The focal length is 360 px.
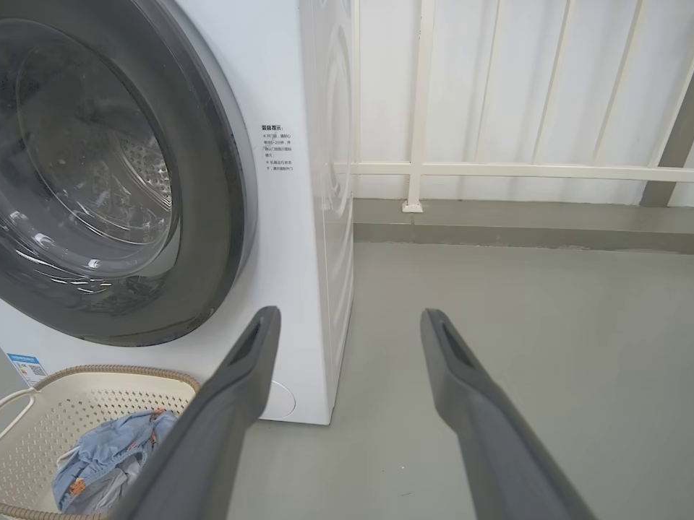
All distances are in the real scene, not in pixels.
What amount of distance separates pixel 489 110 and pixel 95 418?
4.004 feet

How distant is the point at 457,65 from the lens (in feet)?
3.396

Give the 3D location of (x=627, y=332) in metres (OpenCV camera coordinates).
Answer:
(0.616, 0.160, 0.795)

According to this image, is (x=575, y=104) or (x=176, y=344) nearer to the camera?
(x=176, y=344)

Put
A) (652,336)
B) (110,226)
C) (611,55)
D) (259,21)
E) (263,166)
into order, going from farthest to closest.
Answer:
(611,55)
(652,336)
(110,226)
(263,166)
(259,21)

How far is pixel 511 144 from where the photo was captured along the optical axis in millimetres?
1126

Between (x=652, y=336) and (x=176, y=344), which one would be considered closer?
(x=176, y=344)

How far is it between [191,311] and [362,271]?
0.645 metres

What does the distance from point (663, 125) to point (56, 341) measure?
5.108ft

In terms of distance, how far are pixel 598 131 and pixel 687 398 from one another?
785 millimetres

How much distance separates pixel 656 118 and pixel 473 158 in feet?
1.695

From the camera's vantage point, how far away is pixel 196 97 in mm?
298

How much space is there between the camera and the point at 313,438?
1.927 ft

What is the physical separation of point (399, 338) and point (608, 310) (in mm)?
513

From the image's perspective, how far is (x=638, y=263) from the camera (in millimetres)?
1050

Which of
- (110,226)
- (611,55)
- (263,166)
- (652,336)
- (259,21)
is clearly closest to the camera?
(259,21)

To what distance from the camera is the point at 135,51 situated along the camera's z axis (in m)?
0.295

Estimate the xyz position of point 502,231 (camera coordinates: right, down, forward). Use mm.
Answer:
(483, -89, 1132)

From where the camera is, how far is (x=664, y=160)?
40.92 inches

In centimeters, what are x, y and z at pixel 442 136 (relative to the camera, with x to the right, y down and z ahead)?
(29.7, -39.0, 113.8)

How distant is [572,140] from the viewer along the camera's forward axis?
109.9 cm

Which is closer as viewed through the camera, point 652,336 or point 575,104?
point 652,336

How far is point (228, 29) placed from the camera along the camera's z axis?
0.316 metres
